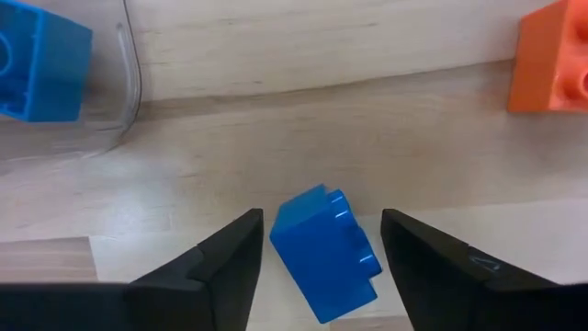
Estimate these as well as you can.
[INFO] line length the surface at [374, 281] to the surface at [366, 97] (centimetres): 7.3
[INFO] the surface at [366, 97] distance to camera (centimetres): 10.8
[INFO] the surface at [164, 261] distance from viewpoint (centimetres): 12.2
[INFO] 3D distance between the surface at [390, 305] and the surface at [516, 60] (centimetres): 10.2
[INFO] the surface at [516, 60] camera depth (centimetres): 10.2
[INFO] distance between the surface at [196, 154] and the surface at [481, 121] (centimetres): 10.7
